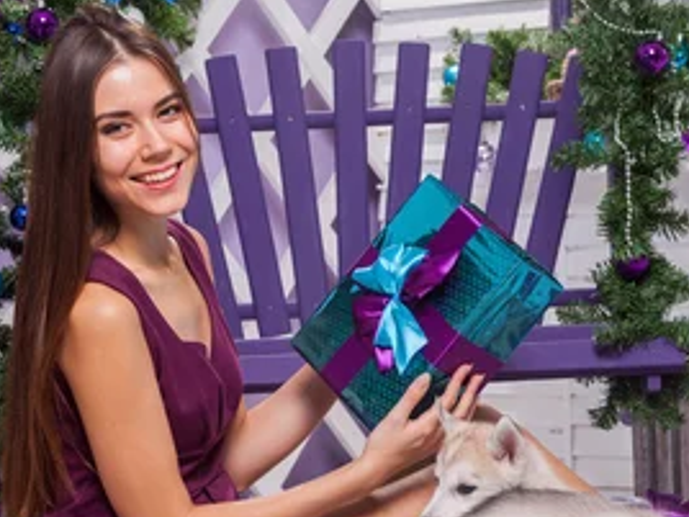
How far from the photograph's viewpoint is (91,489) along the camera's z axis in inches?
96.0

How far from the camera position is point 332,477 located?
2.40 m

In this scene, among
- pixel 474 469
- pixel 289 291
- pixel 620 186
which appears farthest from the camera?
pixel 289 291

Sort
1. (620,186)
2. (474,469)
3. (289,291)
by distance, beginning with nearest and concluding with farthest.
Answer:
(474,469) → (620,186) → (289,291)

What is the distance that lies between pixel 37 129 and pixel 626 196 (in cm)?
114

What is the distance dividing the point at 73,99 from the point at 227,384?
1.39 ft

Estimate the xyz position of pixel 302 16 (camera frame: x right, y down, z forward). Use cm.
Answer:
(-11, -61, 509)

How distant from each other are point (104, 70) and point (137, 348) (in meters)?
0.36

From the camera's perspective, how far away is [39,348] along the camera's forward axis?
240 centimetres

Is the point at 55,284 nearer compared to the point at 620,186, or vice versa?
the point at 55,284

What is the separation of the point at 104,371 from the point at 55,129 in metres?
0.32

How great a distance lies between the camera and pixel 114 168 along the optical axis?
96.7 inches

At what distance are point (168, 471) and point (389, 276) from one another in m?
0.37

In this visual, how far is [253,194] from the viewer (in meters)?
3.66

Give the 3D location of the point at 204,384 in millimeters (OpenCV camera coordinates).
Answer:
(-175, 157, 2483)

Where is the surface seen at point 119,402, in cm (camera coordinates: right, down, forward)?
(-27, 17, 235)

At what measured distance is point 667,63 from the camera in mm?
3236

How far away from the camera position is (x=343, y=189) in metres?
3.59

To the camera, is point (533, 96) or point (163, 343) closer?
point (163, 343)

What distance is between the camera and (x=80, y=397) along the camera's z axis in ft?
7.80

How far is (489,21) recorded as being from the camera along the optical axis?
5079 mm

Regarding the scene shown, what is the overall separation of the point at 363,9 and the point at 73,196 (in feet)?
9.57

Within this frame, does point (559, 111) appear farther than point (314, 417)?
Yes
